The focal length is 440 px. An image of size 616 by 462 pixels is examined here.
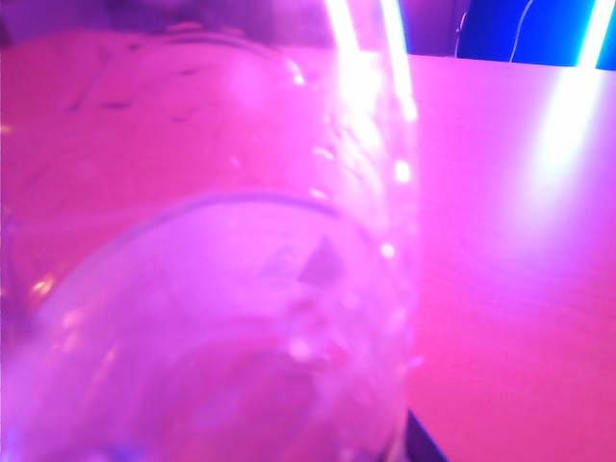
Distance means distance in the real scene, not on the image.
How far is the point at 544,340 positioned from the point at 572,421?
4.7 cm

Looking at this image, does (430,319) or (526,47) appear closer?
(430,319)

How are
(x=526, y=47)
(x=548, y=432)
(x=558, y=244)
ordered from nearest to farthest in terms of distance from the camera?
(x=548, y=432) → (x=558, y=244) → (x=526, y=47)

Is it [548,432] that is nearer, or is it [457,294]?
[548,432]

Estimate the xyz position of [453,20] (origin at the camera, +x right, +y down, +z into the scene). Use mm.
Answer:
(341, -508, 1070)

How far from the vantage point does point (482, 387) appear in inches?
8.39

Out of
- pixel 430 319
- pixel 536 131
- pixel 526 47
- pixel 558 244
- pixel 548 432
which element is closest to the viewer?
pixel 548 432

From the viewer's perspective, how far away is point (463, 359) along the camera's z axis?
8.89 inches

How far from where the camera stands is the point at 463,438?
193 mm

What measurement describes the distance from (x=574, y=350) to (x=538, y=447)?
0.208 ft

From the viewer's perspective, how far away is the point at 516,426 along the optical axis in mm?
197

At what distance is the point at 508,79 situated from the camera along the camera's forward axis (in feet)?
1.898

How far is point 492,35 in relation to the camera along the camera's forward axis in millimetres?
1003

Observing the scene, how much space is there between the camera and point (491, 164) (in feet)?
1.290

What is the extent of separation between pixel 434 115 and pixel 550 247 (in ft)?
0.770

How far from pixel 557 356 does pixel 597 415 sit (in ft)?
0.107

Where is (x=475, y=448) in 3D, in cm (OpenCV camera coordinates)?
(7.0, 9.4, 19.0)

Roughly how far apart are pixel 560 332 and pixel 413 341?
0.267ft

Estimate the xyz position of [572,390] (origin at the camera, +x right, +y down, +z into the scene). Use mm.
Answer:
(124, 77, 211)

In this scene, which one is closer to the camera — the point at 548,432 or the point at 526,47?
the point at 548,432

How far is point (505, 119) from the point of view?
18.61 inches

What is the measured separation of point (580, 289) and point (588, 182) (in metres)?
0.142

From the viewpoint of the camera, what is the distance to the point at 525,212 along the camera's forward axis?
0.331 m
